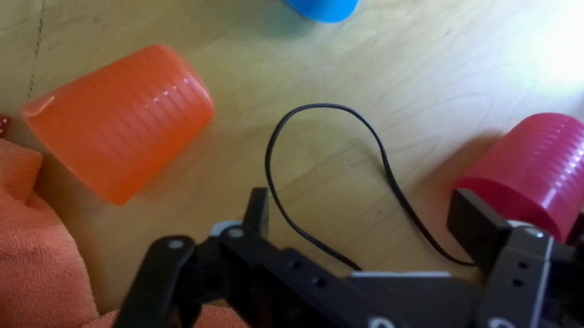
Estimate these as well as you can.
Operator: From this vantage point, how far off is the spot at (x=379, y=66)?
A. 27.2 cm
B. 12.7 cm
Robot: A
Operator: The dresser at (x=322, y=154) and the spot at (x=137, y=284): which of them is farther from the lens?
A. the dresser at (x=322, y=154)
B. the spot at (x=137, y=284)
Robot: A
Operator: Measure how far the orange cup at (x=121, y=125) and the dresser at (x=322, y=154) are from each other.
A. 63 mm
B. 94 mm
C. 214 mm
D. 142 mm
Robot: D
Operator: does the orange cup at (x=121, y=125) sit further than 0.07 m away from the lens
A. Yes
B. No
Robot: A
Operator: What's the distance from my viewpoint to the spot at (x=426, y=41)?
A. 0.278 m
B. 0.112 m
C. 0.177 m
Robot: A
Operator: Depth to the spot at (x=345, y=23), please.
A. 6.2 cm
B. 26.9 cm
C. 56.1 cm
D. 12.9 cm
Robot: B
